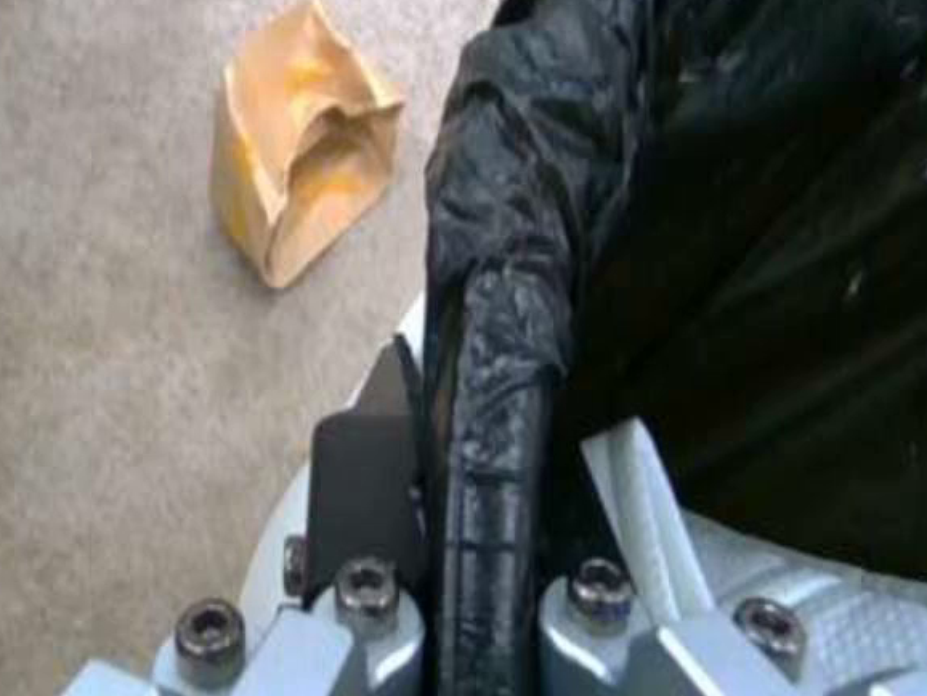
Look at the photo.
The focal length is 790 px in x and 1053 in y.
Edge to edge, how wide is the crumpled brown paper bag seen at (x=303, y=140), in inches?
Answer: roughly 5.6 in
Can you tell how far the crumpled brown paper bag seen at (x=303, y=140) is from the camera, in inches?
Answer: roughly 23.2 in
